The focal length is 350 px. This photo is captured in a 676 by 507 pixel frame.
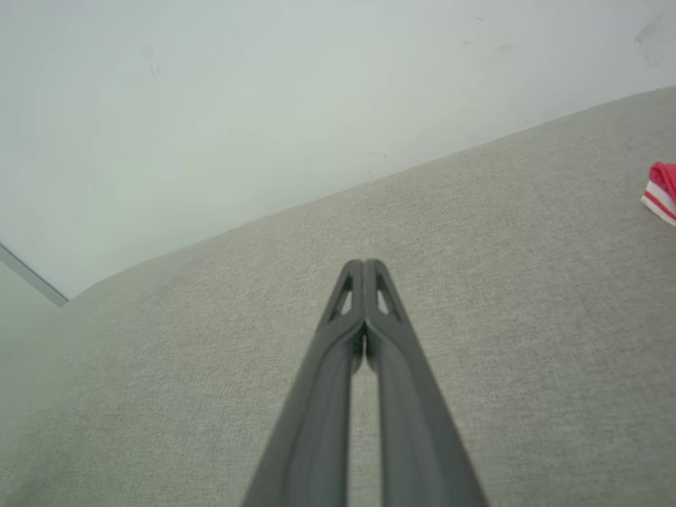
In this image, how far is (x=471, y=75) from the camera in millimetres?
531

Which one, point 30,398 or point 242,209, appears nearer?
point 30,398

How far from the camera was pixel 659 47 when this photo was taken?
0.458 metres

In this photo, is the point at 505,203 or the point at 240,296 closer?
the point at 505,203

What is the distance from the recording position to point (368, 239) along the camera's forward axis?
35.2 centimetres

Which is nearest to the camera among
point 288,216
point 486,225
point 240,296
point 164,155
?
point 486,225

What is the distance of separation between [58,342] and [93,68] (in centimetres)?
47.0

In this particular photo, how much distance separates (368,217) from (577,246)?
0.691ft

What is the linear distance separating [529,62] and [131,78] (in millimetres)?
672

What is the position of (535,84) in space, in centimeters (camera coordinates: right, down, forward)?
(31.4, -27.1, 52.1)

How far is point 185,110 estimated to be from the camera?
2.099 feet

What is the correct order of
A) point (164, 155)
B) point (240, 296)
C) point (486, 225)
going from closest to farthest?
point (486, 225), point (240, 296), point (164, 155)

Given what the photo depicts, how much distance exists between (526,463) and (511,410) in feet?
0.084

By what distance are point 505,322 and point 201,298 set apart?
0.331m

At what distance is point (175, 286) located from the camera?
473 mm

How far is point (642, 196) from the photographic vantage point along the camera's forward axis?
243 mm

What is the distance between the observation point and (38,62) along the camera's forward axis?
0.626 metres

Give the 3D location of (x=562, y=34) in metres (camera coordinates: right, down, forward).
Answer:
(0.332, -0.326, 0.476)

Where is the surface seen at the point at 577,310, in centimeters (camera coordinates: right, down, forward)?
(14.7, 3.5, 20.0)

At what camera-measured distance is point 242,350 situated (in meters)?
0.305

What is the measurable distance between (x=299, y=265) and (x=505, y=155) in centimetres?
26.3

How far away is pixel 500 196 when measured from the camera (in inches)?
12.41
